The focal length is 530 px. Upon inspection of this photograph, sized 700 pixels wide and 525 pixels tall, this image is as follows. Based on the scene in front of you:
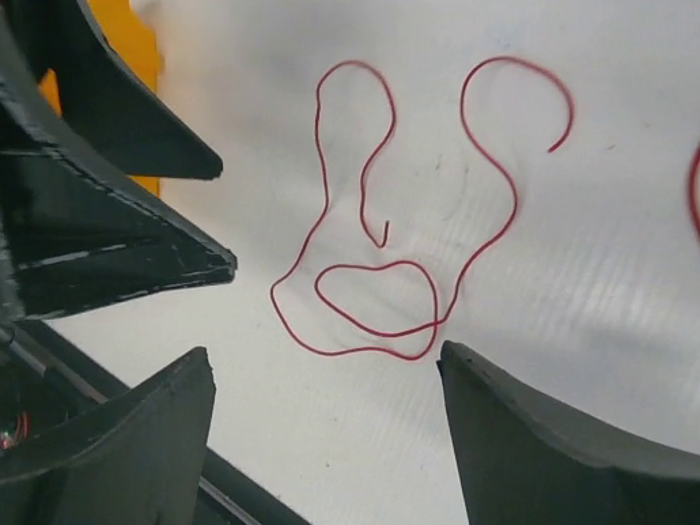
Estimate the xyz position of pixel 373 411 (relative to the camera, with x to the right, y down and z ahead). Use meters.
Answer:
(0.013, 0.089, 0.313)

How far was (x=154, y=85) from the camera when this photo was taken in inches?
16.80

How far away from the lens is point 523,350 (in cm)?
27.6

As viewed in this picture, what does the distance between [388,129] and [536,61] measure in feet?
0.29

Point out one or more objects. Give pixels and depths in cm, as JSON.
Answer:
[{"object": "yellow bin", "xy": [127, 40], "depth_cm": 40.4}]

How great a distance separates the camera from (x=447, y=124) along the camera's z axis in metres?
0.31

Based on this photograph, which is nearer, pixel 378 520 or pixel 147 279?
pixel 147 279

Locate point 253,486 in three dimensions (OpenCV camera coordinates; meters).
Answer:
(-0.066, 0.152, 0.349)

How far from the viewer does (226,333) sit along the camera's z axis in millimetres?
373

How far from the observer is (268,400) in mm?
350

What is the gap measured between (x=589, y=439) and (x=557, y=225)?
0.699 ft

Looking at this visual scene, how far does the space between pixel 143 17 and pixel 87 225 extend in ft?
1.12

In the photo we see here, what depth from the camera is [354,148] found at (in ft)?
1.11

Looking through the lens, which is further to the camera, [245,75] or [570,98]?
[245,75]

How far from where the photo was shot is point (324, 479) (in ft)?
1.06

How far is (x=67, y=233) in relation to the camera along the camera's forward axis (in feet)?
0.60

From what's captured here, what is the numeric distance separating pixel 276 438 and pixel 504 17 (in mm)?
288

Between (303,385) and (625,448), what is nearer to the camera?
(625,448)
